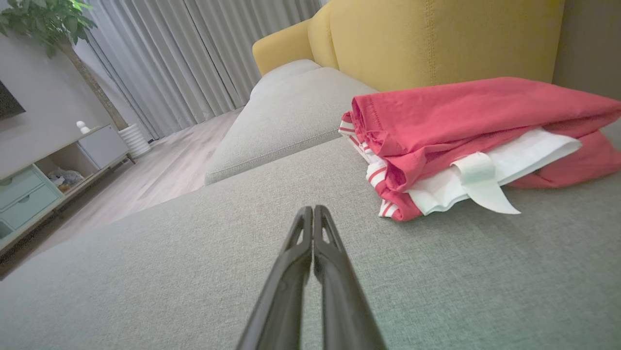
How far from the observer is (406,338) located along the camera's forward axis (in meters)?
0.135

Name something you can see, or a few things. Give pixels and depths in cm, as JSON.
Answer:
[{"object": "cabinet", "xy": [43, 180], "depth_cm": 172.4}]

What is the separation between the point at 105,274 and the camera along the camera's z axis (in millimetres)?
280

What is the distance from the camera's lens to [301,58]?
8.093ft

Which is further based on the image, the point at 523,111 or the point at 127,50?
the point at 127,50

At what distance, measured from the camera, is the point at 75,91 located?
99.30 inches

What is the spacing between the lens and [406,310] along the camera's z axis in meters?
0.146

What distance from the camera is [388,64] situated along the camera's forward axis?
63.6cm

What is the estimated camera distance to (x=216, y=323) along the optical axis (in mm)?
177

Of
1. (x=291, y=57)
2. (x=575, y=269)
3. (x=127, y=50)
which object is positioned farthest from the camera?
(x=127, y=50)

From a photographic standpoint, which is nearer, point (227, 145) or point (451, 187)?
point (451, 187)

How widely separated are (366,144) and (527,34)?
487 mm

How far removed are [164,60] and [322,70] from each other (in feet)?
9.619

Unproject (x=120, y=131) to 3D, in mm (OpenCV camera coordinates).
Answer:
(-2200, -720, 2697)

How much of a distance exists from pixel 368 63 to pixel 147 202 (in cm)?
155.6

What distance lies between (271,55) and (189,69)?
1434mm

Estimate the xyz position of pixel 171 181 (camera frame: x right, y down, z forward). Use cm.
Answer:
(-102.4, -9.0, 173.4)

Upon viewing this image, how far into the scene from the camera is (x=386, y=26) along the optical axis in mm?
585
